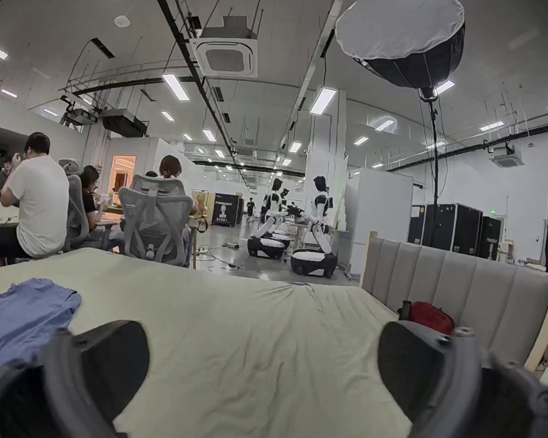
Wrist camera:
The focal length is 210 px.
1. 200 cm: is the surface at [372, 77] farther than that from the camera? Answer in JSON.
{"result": true}
